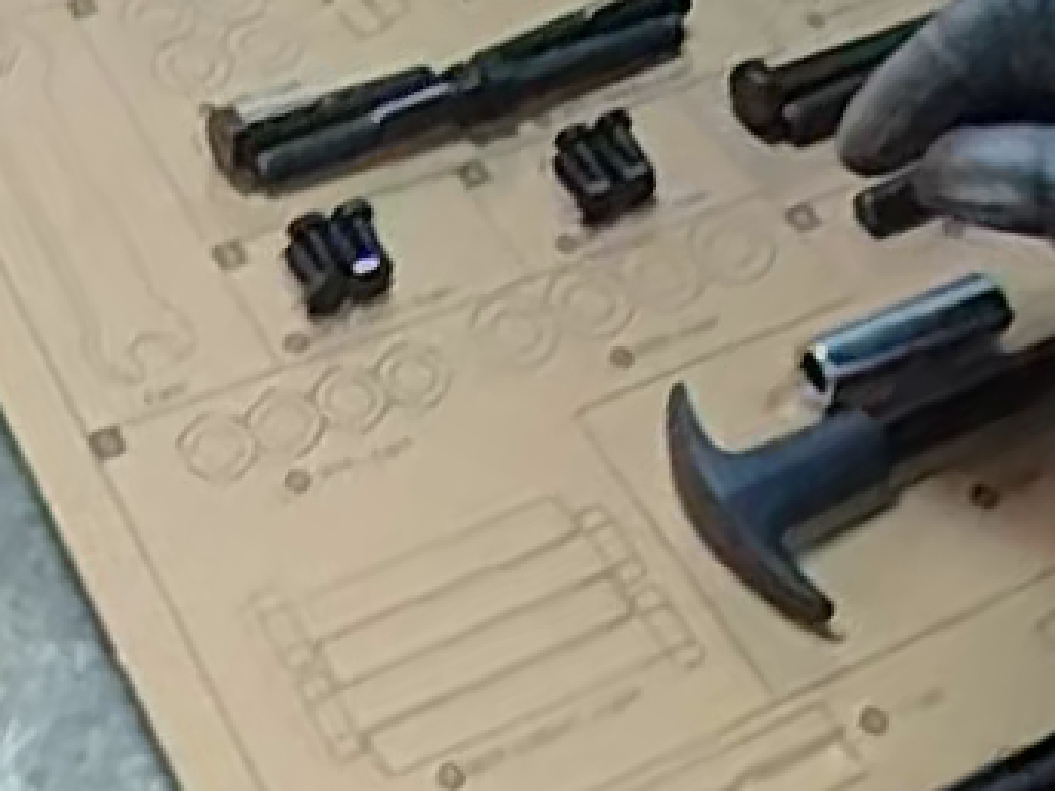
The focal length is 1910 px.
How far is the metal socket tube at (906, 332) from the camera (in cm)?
42.8
